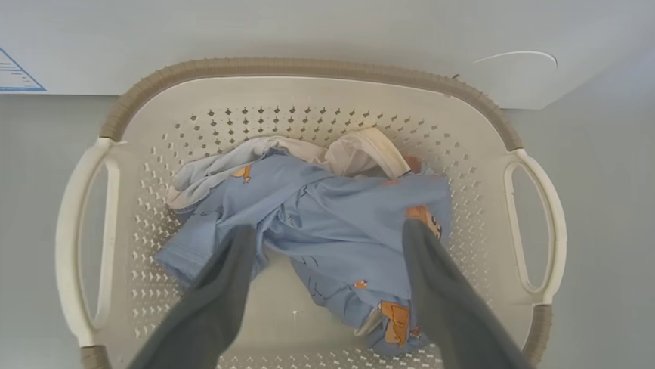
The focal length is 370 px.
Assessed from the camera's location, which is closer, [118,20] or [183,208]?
[118,20]

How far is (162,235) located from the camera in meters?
0.270

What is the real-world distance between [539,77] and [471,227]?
6.58 inches

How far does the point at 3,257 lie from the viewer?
29.8 cm

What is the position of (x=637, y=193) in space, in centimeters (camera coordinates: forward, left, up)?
(46.4, -40.3, -1.3)

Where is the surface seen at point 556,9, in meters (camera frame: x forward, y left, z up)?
(0.245, -0.160, 0.122)

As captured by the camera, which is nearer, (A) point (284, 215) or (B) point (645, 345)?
(A) point (284, 215)

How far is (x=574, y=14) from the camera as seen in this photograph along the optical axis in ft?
0.827

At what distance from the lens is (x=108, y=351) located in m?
0.190

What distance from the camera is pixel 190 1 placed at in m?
0.212

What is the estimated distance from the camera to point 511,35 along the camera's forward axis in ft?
0.895

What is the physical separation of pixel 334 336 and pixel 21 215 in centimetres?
27.7

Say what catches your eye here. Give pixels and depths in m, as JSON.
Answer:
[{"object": "basket", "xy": [310, 67], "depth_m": 0.259}, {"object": "clothes", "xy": [310, 198], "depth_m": 0.261}]

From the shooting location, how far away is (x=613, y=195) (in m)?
0.454

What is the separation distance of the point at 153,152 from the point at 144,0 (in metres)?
0.094

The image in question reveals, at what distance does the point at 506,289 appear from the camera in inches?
10.72

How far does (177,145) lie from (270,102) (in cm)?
7.4

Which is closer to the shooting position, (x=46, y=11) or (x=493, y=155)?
(x=46, y=11)
